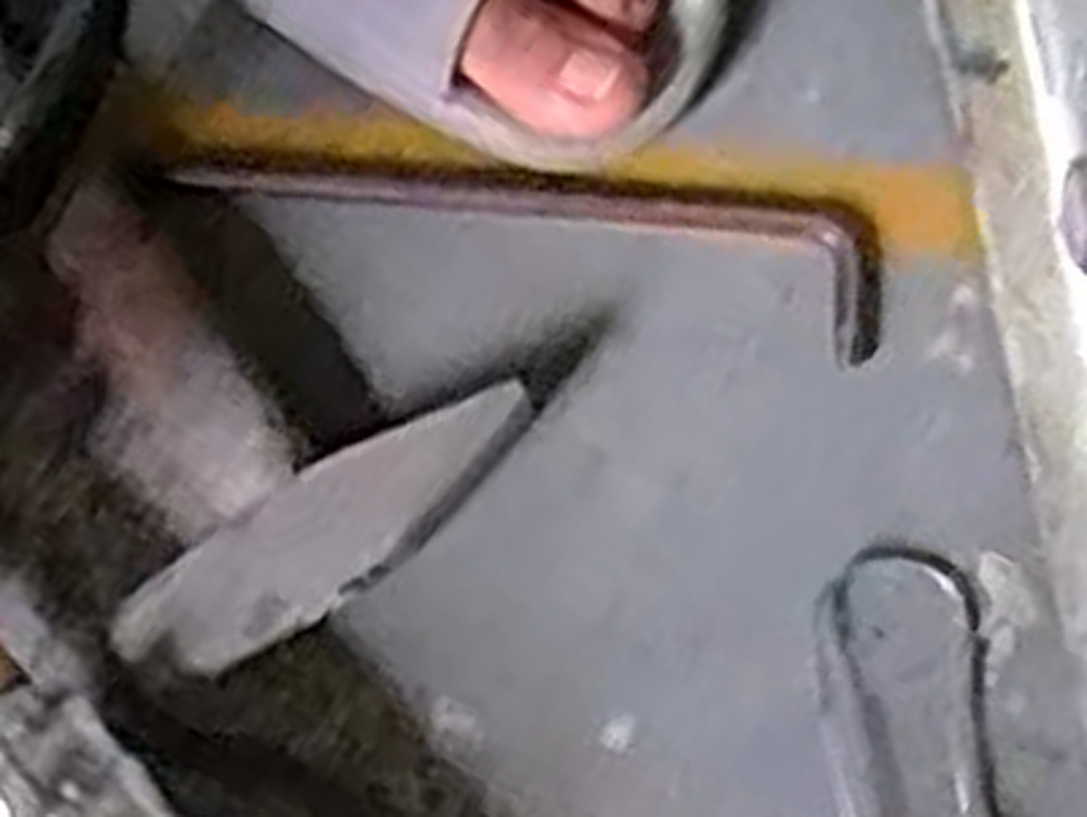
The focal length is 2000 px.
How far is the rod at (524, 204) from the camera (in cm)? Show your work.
Opposite edges: (167, 168), (872, 356)
Real size ≈ 18.7 cm
Size in pixels = √((872 − 167)² + (356 − 168)²) = 730 px
Distance from the camera = focal length × real size ÷ size in pixels = 2000 × 18.7 ÷ 730 = 51.2 cm
